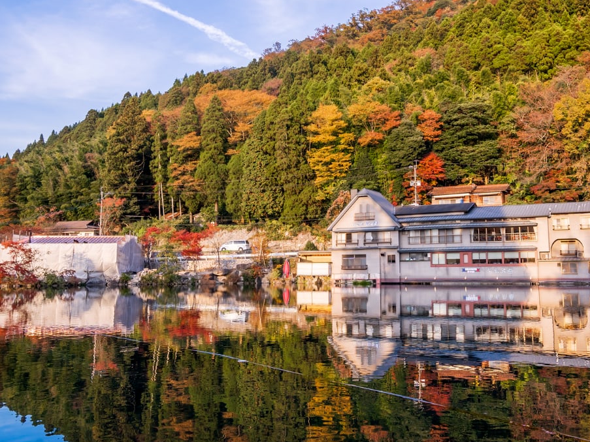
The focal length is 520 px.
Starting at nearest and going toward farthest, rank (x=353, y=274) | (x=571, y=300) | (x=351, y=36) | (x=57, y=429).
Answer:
(x=57, y=429) < (x=571, y=300) < (x=353, y=274) < (x=351, y=36)

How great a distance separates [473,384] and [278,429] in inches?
121

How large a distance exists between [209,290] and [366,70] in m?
27.7

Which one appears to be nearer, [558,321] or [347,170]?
[558,321]

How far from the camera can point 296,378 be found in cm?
842

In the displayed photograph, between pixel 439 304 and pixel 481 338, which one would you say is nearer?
pixel 481 338

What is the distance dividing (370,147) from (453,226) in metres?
11.9

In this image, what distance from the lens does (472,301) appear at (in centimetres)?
2005

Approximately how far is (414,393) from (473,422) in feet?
4.34

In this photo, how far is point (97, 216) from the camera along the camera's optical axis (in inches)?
1957

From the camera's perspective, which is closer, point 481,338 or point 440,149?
point 481,338

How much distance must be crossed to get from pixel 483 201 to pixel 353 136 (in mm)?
11077

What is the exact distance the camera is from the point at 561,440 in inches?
210

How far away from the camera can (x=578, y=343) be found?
10.4 m

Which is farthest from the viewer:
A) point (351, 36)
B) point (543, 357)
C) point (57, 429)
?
point (351, 36)

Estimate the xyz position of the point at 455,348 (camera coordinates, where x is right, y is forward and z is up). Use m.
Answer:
(3.25, 10.47, -2.56)

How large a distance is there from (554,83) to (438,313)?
25244 mm

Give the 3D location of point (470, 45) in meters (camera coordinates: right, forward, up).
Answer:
(15.88, 45.21, 15.94)

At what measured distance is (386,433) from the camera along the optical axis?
5827mm

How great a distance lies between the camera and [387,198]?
3549 cm

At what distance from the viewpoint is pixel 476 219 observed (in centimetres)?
2781

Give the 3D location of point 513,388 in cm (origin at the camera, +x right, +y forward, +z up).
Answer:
(310, 728, -235)

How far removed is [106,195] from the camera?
158ft
